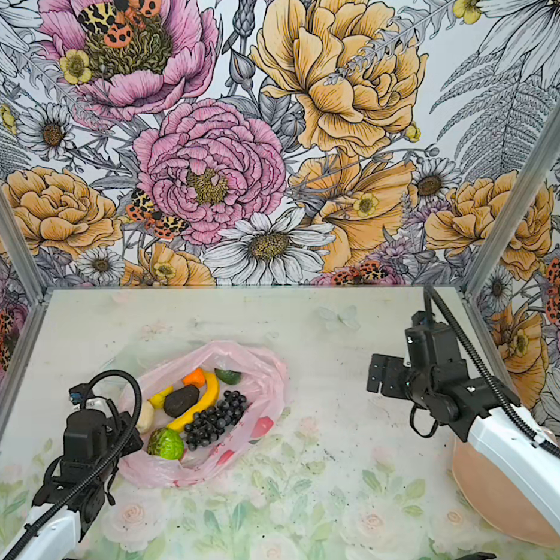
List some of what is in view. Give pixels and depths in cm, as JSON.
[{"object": "dark green fake fruit", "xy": [232, 377], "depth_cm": 101.1}, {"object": "pink plastic bag", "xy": [268, 388], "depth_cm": 95.7}, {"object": "dark brown fake fruit", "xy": [179, 400], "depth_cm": 96.5}, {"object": "dark fake grape bunch", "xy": [205, 427], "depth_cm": 93.0}, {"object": "yellow fake banana", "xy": [213, 384], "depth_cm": 101.8}]
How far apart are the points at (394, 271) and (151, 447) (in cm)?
80.2
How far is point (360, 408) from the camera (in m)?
1.01
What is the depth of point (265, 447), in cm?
94.7
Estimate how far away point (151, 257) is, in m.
1.20
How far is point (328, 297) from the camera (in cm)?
128.5
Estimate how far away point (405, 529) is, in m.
0.84
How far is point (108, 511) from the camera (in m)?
0.86
